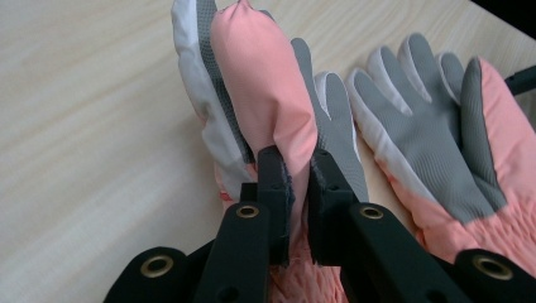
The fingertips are 2.4 inches off the table.
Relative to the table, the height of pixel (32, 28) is 0.0 inches.
